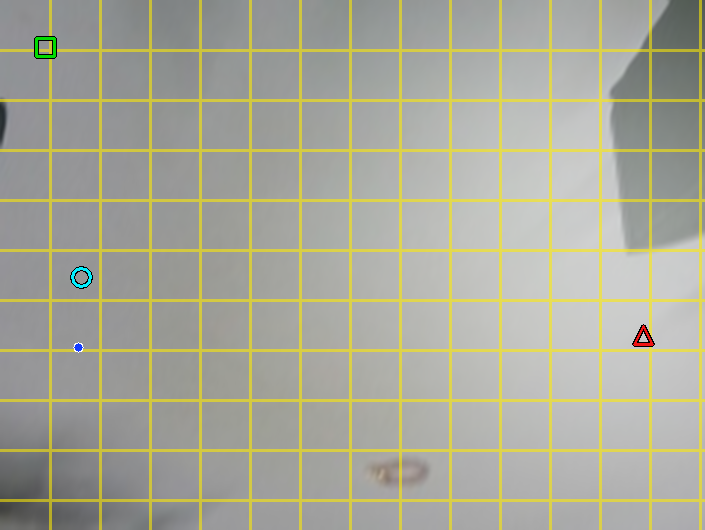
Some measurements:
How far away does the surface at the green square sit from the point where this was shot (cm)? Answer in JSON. {"answer_cm": 15.8}
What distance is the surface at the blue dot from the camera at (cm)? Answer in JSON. {"answer_cm": 26.3}
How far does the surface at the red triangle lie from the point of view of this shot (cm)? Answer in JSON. {"answer_cm": 23.6}
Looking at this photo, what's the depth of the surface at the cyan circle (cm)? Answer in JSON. {"answer_cm": 22.8}
